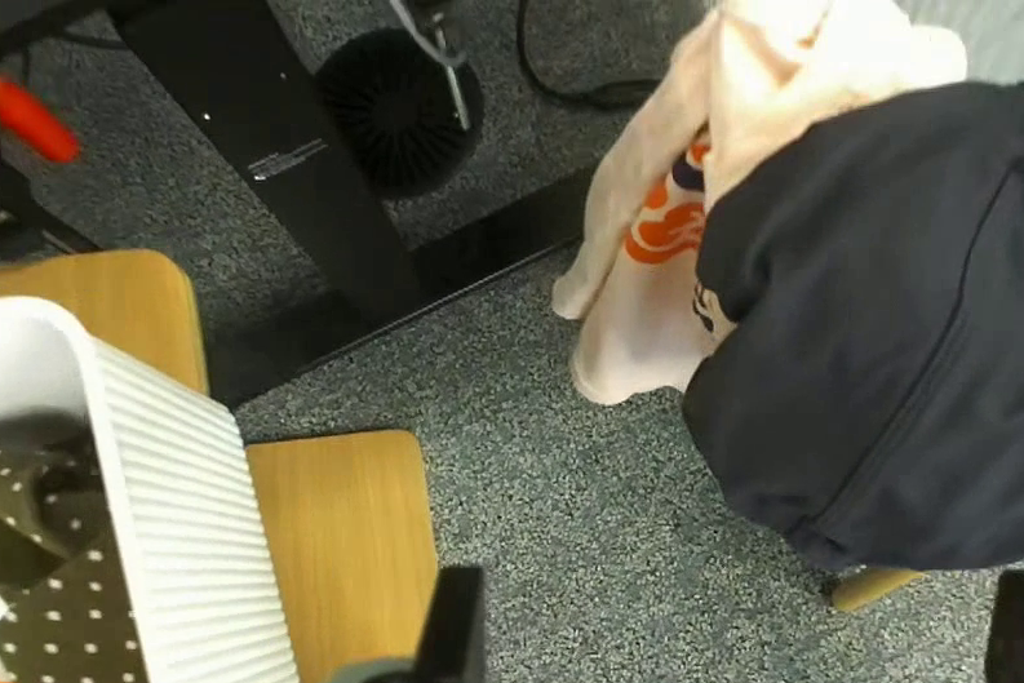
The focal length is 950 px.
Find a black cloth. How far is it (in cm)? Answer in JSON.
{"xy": [969, 391], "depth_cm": 27.5}
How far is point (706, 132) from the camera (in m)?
0.335
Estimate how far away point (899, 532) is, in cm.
32.4
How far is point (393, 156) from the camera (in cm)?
117.3
